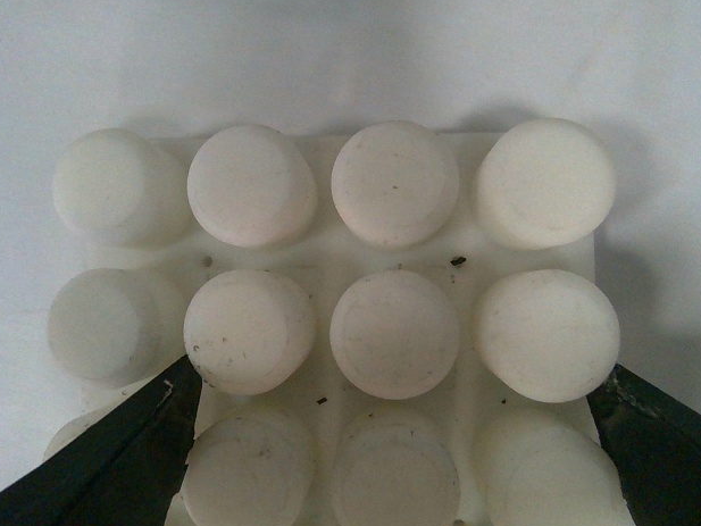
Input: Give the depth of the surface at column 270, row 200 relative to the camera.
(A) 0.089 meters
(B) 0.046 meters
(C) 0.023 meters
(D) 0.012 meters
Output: (A) 0.089 meters
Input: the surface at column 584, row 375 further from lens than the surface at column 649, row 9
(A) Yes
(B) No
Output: (B) No
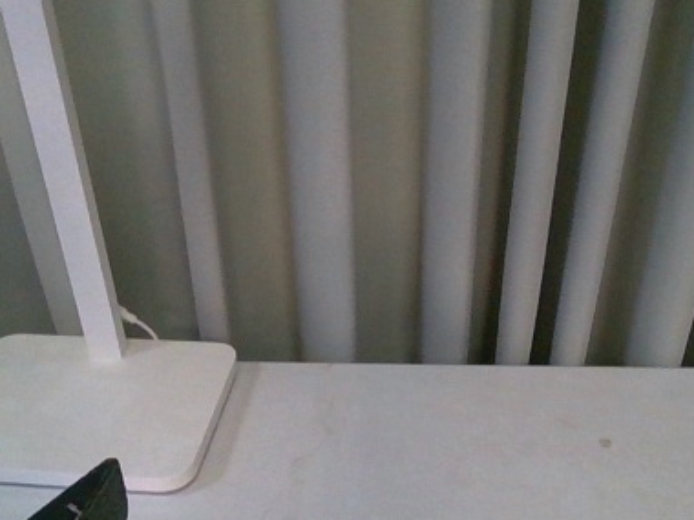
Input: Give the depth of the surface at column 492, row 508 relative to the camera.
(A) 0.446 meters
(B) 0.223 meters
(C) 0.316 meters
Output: (A) 0.446 meters
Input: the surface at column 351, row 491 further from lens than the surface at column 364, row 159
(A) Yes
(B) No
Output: (B) No
